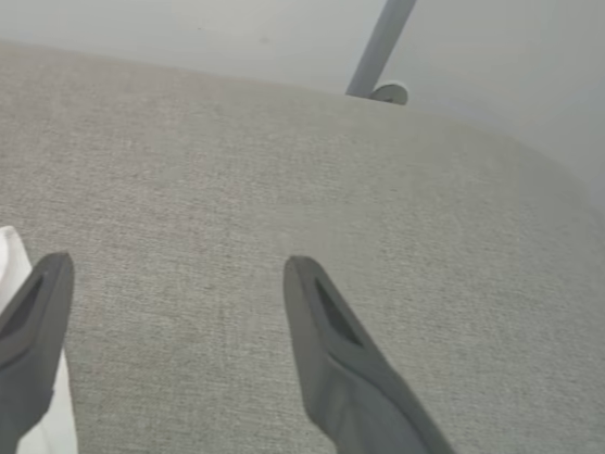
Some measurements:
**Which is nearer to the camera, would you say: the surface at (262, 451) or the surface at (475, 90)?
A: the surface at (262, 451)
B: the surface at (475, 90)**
A

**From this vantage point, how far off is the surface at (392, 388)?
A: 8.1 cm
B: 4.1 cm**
A

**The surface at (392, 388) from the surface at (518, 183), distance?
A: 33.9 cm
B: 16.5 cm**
A

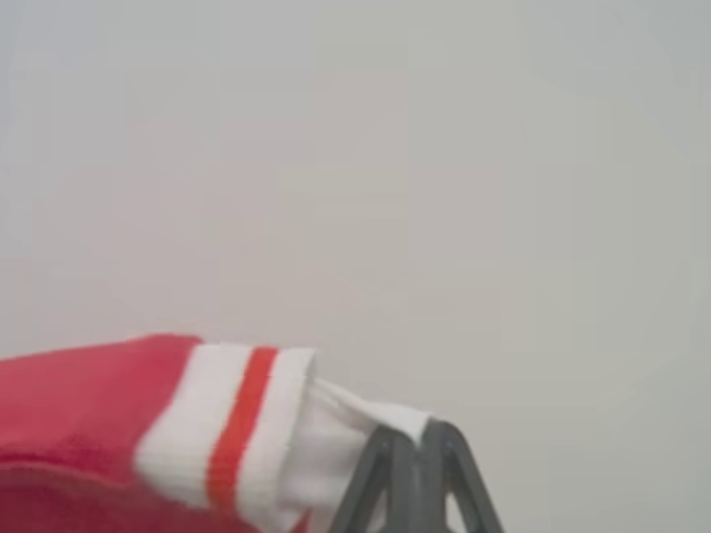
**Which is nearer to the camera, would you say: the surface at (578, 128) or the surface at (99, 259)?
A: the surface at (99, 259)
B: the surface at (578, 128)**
B

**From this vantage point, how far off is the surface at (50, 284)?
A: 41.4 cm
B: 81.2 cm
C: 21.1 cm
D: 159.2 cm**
A

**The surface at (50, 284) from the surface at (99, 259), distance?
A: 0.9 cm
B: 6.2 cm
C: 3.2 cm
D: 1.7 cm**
C

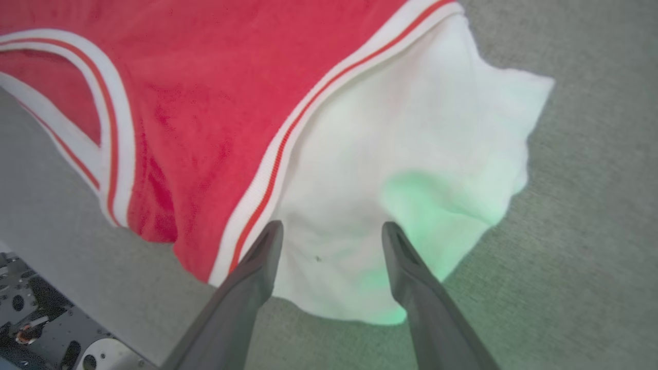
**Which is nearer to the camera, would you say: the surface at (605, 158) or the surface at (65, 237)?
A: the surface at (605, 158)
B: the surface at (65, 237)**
A

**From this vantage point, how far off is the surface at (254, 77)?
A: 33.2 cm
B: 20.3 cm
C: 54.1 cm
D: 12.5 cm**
D

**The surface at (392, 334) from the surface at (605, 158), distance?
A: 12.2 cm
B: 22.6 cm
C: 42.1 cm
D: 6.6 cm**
A

